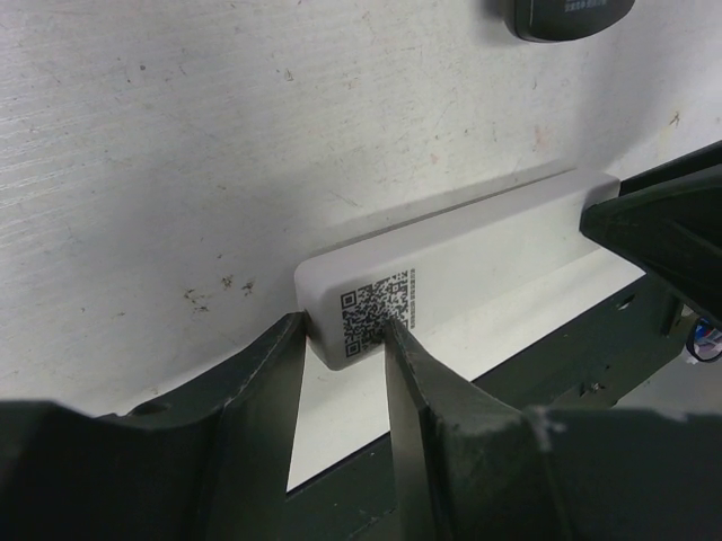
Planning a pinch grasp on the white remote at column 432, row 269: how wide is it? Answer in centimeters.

Approximately 3.8 centimeters

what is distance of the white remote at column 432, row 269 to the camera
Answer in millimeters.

Approximately 150 millimeters

